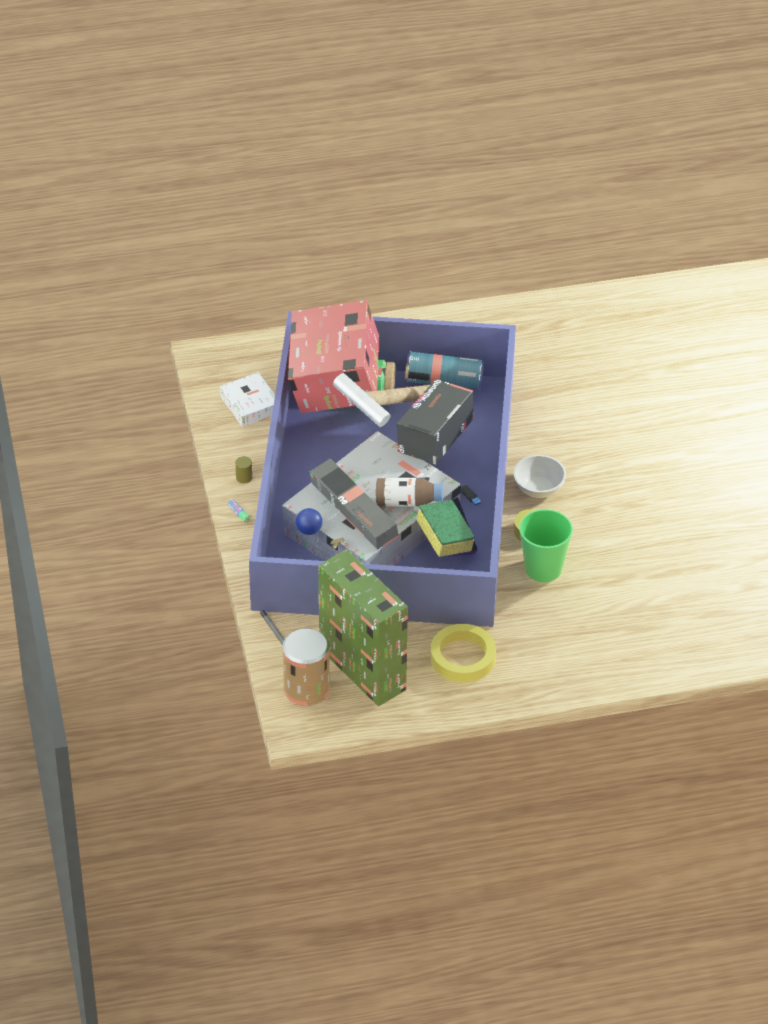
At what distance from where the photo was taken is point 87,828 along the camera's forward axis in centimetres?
570.2

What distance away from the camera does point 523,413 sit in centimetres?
524.4

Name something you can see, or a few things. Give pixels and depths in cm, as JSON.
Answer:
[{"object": "ball", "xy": [309, 521], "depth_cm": 491.3}, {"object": "box", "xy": [435, 421], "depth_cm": 503.3}]

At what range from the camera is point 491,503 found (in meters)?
5.09

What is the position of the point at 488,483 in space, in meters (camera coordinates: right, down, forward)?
(0.179, -0.049, 5.121)

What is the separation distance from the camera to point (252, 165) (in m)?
7.07

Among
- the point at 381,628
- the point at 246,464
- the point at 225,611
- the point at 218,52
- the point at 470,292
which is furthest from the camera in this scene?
the point at 218,52

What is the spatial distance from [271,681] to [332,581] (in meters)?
0.22

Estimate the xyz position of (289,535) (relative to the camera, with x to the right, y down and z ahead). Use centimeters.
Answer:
(-15.9, 3.9, 502.6)

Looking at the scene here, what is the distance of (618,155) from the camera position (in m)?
7.10

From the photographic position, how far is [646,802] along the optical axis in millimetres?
5754

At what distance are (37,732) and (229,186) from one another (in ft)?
6.53

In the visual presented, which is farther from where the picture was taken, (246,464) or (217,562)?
(217,562)

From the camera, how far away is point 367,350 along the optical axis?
16.733 feet

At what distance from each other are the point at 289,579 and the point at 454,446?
481 mm

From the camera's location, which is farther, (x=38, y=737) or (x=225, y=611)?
(x=225, y=611)

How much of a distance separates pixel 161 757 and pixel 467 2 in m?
2.52

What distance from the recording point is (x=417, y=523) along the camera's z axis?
4975 millimetres
